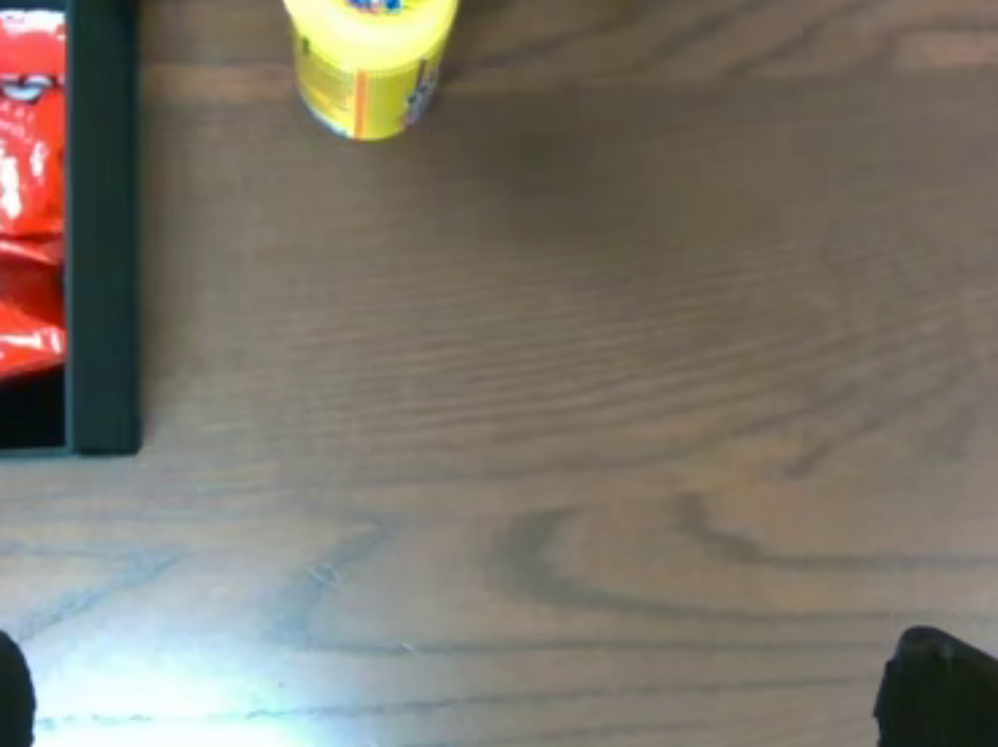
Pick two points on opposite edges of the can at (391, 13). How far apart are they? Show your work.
Actual size ≈ 5.4 cm
Edges: (296, 31), (458, 1)
Apparent size = √((458 − 296)² + (31 − 1)²) = 165 px
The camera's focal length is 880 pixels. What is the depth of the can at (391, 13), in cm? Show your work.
Distance = focal length × actual size / apparent size = 880 × 5.4 / 165 = 28.8 cm
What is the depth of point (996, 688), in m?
0.08
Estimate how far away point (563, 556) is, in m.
0.36
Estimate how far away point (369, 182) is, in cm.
36.7
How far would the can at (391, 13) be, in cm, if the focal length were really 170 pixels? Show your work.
Distance = focal length × actual size / apparent size = 170 × 5.4 / 165 = 5.6 cm
